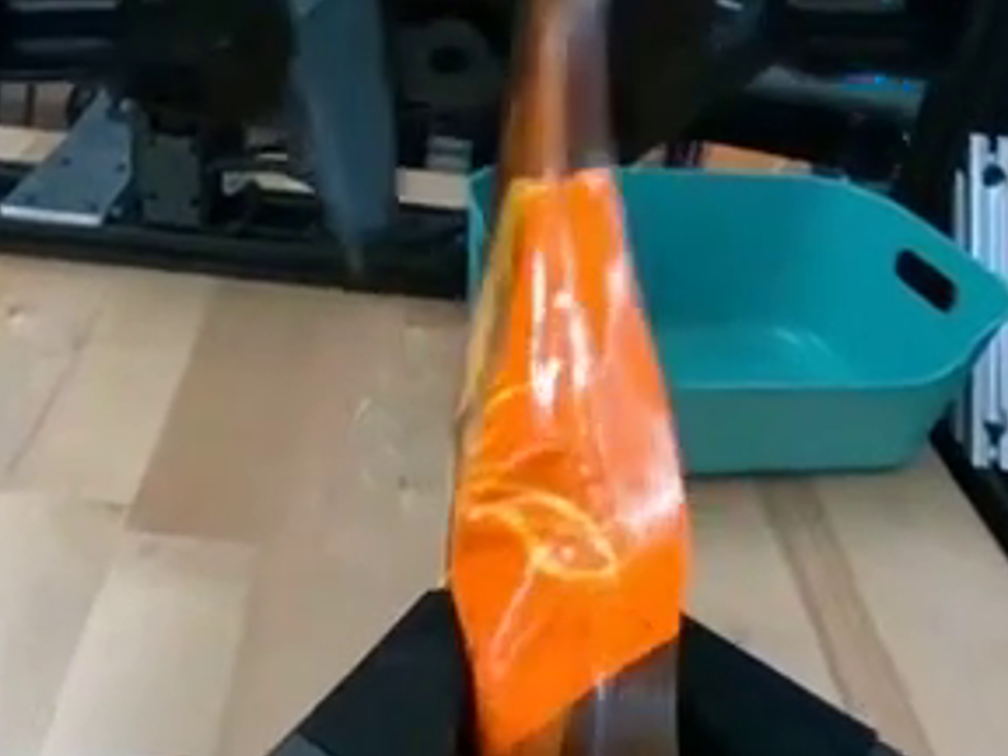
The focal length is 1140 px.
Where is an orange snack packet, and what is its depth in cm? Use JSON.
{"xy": [565, 544], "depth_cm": 8.1}
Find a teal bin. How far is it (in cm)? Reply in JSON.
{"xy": [824, 309], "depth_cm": 53.9}
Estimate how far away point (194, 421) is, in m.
0.447
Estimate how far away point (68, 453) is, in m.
0.422
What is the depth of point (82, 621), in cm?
34.8
